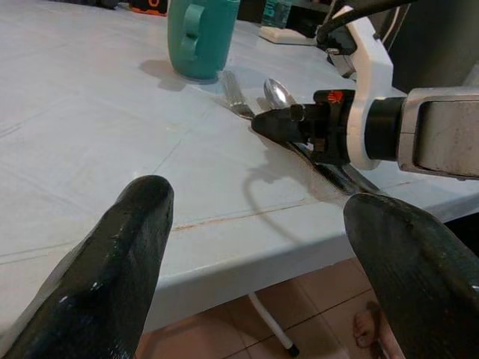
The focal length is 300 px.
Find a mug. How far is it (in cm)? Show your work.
Location: (197, 37)
Edge pixels: (167, 31), (230, 42)
Size in pixels = sqrt((230 - 167)**2 + (42 - 31)**2) = 64 px
Physical size ~ 7.2 cm
Distance = focal length * physical size / size in pixels = 300 * 7.2 / 64 = 33.8 cm
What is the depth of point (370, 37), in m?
0.202
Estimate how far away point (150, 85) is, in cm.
33.1
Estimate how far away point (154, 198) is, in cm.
8.4
